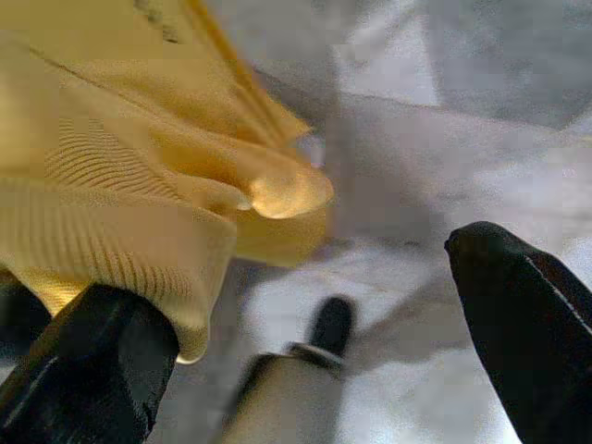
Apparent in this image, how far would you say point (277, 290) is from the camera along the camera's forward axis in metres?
0.659

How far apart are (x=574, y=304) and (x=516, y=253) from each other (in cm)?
1.4

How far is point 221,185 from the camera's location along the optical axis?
12.7 centimetres

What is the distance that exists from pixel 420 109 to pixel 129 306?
662 millimetres

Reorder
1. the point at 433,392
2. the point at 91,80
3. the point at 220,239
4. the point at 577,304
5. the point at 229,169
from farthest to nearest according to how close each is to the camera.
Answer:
the point at 433,392, the point at 229,169, the point at 91,80, the point at 220,239, the point at 577,304

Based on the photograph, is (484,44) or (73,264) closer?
(73,264)

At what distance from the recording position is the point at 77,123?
3.84 inches

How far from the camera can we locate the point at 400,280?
63.0 centimetres

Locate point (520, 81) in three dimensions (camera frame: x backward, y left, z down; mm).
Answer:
(-620, -372, -230)

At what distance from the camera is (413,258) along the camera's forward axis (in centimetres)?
62.9

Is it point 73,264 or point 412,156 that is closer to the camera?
point 73,264

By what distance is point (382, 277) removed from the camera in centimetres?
63.5

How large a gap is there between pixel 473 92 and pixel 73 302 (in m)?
0.699

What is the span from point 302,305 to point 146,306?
60.3 cm

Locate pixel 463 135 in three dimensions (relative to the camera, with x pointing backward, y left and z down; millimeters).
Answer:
(-630, -282, -142)

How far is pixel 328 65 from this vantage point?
678 mm

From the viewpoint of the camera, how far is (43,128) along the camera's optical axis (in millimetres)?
90

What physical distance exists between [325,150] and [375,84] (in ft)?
0.478

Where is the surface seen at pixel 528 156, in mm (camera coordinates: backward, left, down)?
(-614, -382, -103)

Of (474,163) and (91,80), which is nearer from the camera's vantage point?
(91,80)

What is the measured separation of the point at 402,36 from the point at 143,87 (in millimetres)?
616

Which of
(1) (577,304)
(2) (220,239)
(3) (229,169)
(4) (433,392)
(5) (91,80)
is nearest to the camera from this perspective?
(1) (577,304)

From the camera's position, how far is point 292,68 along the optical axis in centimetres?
69.5
